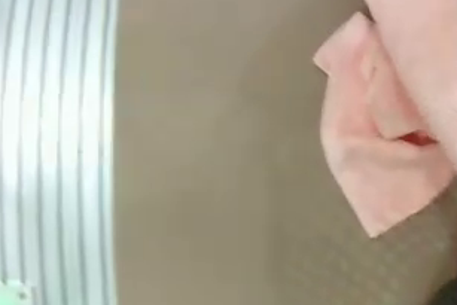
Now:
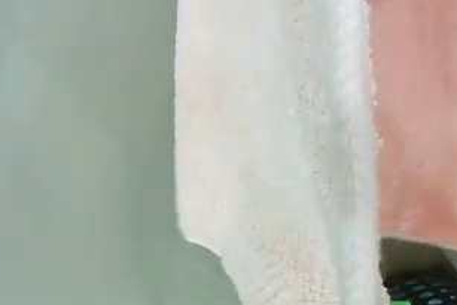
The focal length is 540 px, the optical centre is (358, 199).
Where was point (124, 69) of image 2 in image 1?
[267, 106]
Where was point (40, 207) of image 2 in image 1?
[189, 213]
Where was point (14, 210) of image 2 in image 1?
[163, 215]
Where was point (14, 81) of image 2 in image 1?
[174, 107]
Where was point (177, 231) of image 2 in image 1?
[304, 236]
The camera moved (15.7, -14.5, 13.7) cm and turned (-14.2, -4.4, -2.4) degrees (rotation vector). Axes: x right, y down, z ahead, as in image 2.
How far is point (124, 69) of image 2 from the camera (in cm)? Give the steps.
Same point in image 1: (267, 106)
Lens distortion: too large to triangulate
Estimated depth ~ 44.2 cm
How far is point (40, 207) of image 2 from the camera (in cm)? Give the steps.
Same point in image 1: (189, 213)
Lens distortion: too large to triangulate
Estimated depth ~ 44.9 cm
